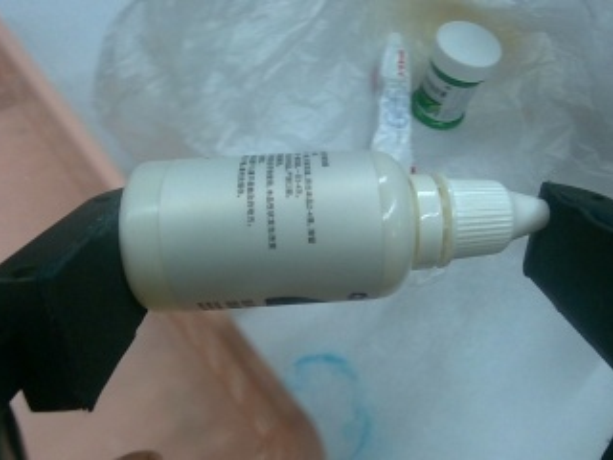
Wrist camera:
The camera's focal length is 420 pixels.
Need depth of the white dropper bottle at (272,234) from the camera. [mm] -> 67 millimetres
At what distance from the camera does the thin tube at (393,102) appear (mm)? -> 266 millimetres
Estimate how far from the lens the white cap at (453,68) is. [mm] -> 240 millimetres
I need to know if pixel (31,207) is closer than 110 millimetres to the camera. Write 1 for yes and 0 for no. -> 0
